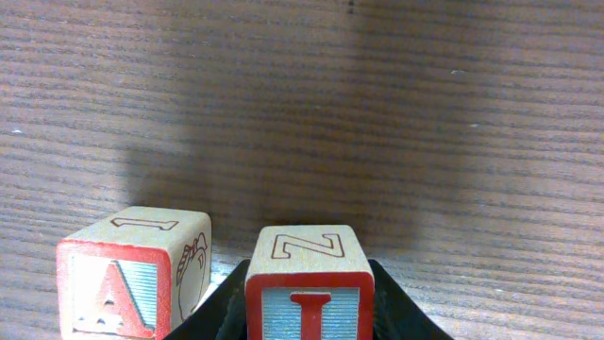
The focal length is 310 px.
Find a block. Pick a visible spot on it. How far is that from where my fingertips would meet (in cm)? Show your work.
Where the fingertips would meet: at (301, 279), depth ≈ 9.5 cm
Block: at (309, 279), depth ≈ 7.2 cm
Forward = object depth − fingertip depth = 7.2 − 9.5 = -2.3 cm
Right of the fingertips ≈ 0.2 cm
Down from the fingertips ≈ -0.8 cm
Distance = √(forward² + right² + down²) = √((-2.3)² + 0.2² + (-0.8)²) = 2.4 cm
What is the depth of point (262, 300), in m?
0.072
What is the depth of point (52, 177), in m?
0.105
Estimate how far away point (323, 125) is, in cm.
9.9
